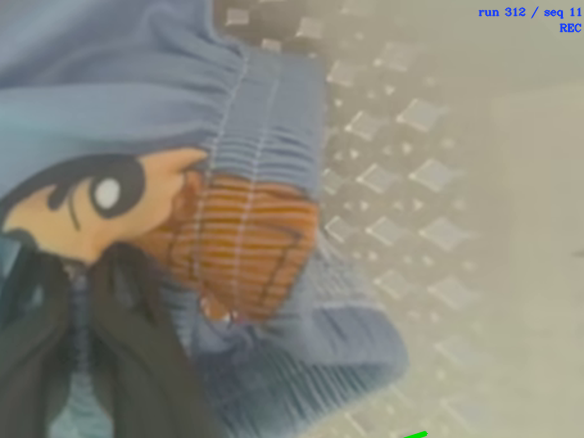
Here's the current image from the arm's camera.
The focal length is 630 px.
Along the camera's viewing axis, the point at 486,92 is 133 millimeters out.
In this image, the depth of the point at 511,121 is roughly 133 millimeters.
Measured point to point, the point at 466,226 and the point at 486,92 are 29 millimeters apart.
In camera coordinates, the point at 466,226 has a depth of 146 millimeters.
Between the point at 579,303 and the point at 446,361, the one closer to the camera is the point at 579,303.
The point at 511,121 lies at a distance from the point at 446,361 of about 55 millimeters.
